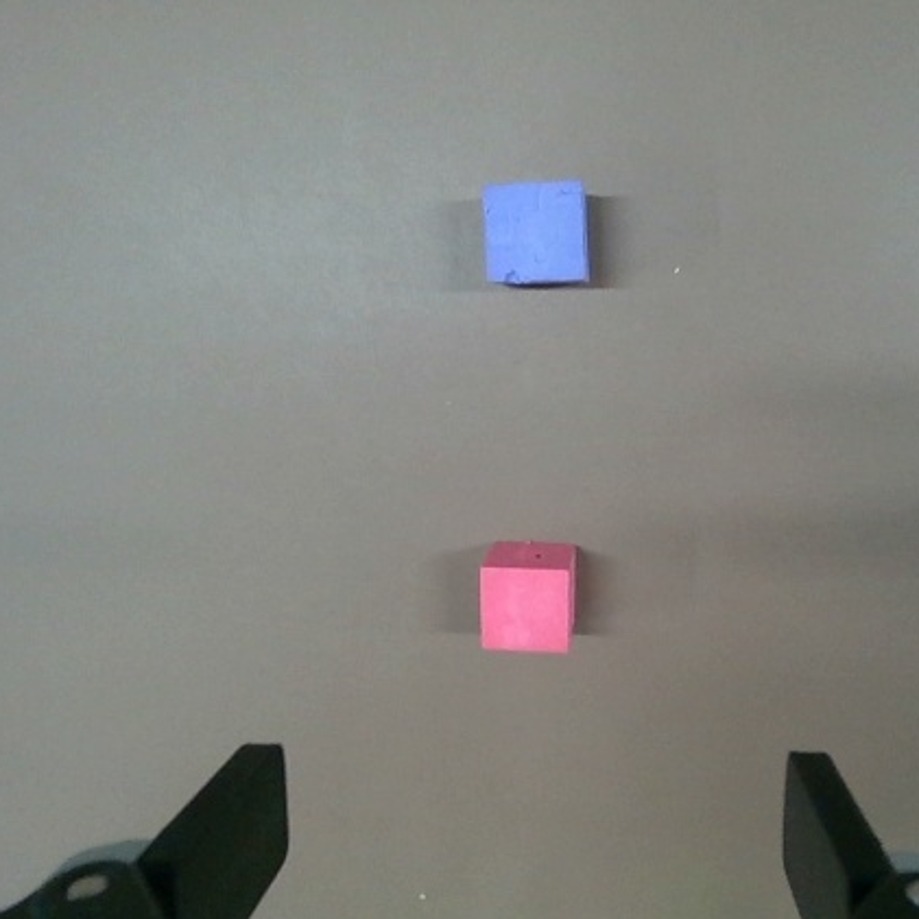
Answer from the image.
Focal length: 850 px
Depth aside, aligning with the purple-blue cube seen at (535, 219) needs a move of 2.3 centimeters left and 19.0 centimeters up.
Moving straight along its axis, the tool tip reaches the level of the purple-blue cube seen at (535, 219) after 36.8 centimeters.
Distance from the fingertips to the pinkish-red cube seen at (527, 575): 40.3 centimeters.
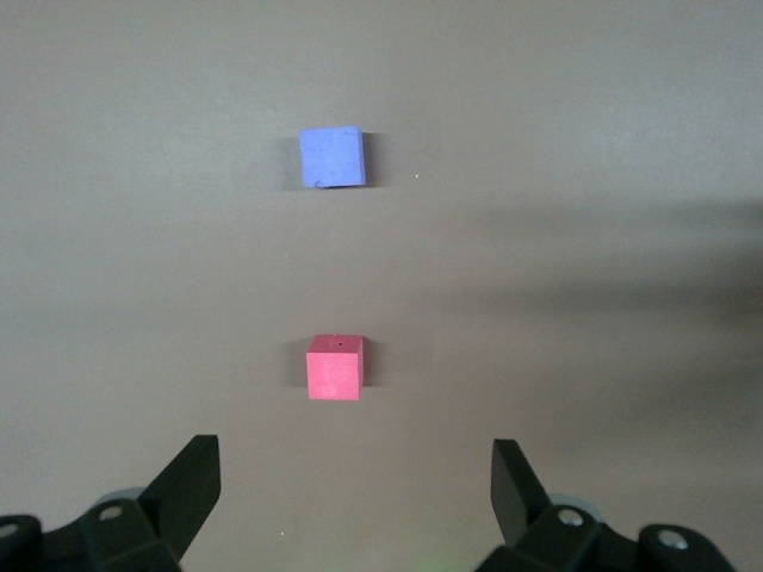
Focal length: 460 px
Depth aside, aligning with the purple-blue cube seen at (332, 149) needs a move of 4.5 centimeters left and 18.0 centimeters up.
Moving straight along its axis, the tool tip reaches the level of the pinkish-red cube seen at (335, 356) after 36.6 centimeters.
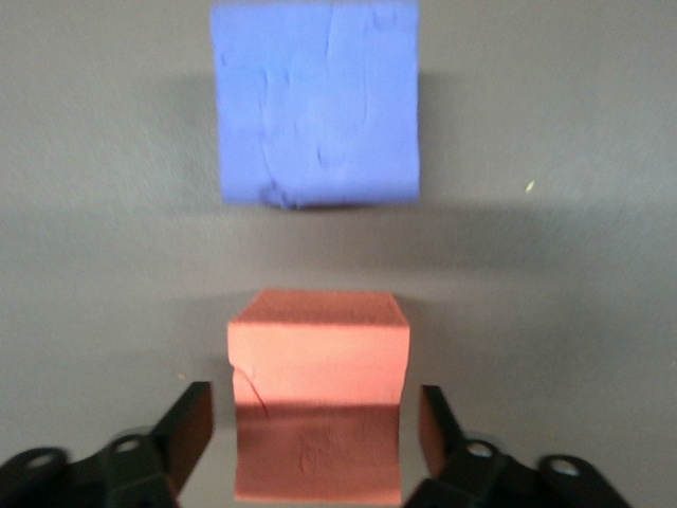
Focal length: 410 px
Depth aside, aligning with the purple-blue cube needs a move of 0.4 centimeters right and 11.8 centimeters up.
